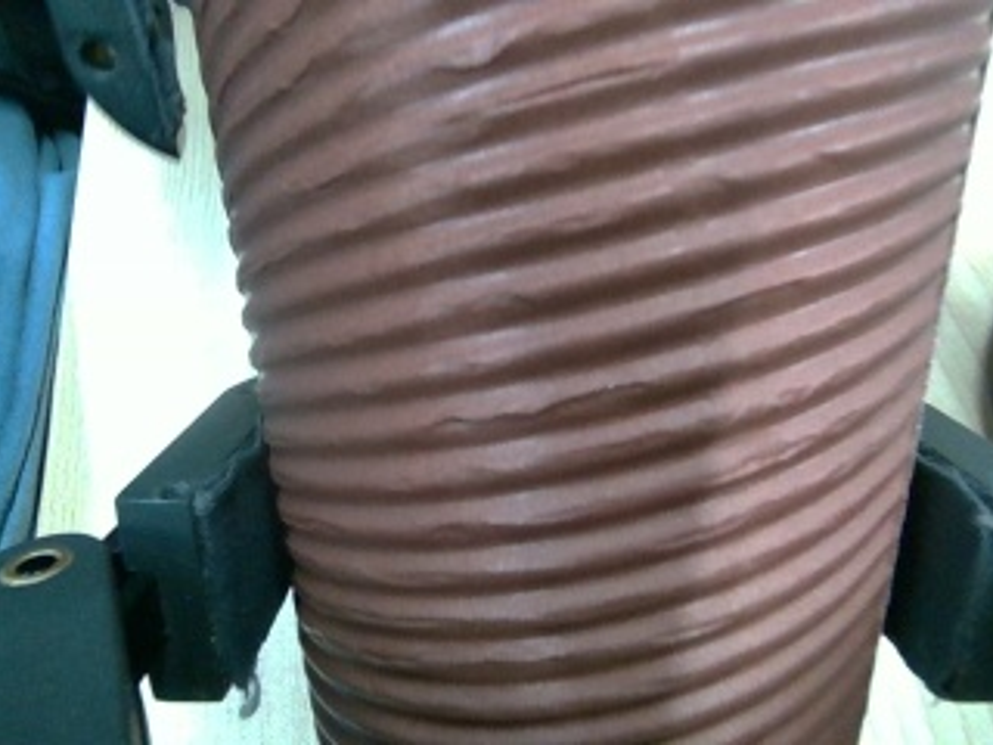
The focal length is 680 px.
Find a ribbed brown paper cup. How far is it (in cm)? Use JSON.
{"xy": [591, 209], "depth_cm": 4.6}
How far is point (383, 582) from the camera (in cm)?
6.0
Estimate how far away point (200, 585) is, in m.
0.07
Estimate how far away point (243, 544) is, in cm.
7.0
